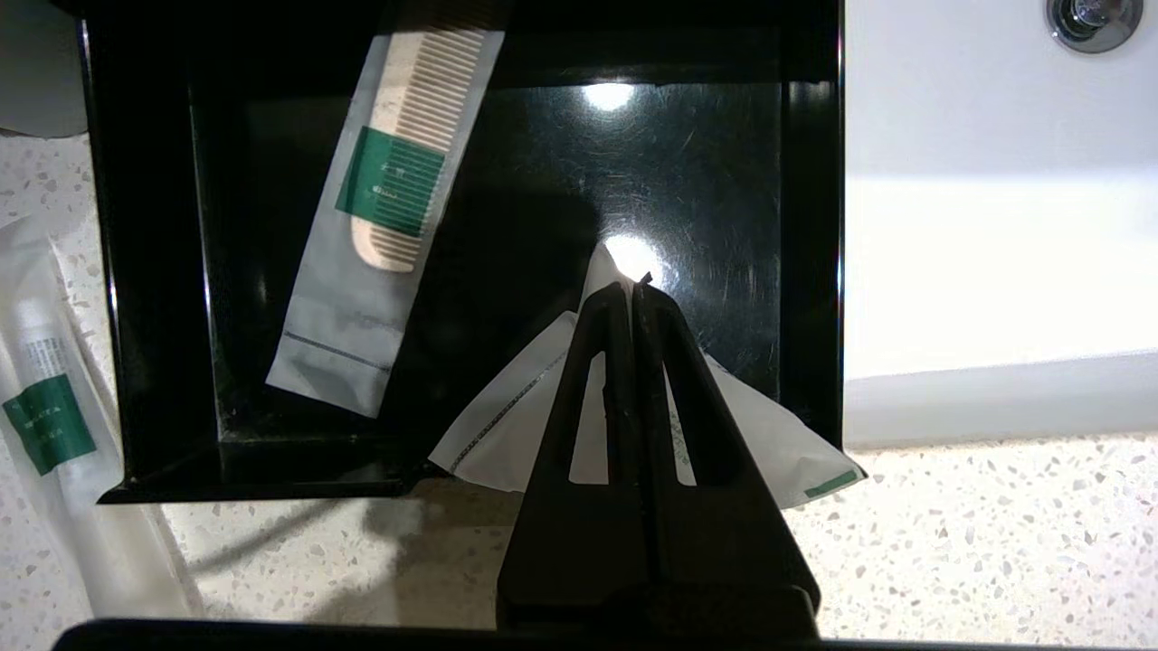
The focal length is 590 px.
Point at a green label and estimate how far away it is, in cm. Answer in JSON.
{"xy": [45, 408], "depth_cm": 19.4}
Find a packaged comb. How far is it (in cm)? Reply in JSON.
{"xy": [389, 208], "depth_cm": 18.9}
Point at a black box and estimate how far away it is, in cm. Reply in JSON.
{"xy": [155, 272], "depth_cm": 17.5}
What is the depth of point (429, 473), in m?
0.179
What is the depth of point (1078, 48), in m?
0.355
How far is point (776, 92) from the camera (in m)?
0.190
